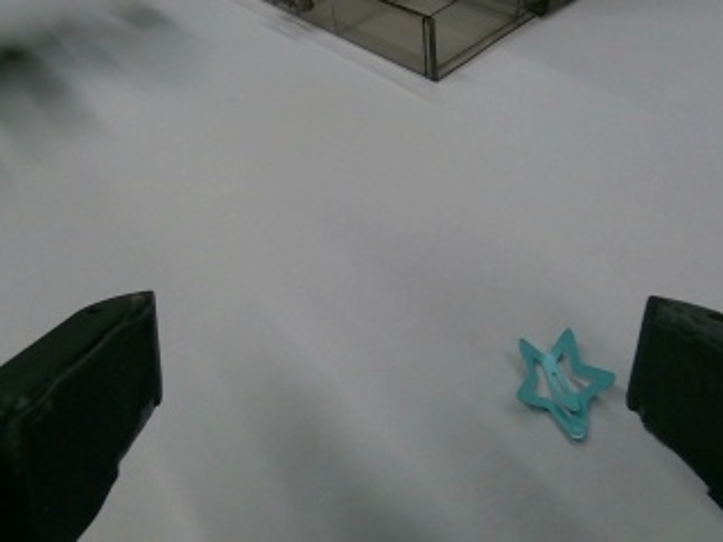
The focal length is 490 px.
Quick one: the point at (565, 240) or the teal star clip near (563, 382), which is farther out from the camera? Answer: point at (565, 240)
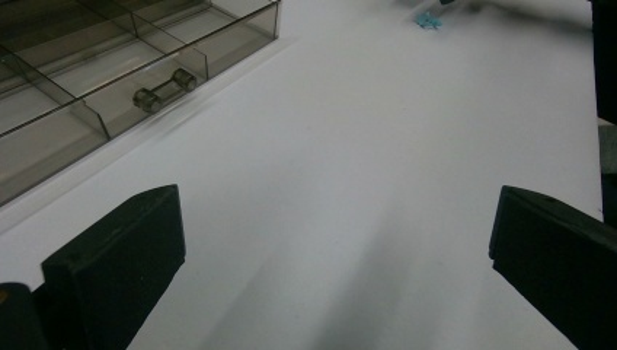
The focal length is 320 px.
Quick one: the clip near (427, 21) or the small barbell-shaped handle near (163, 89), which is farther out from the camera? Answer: clip
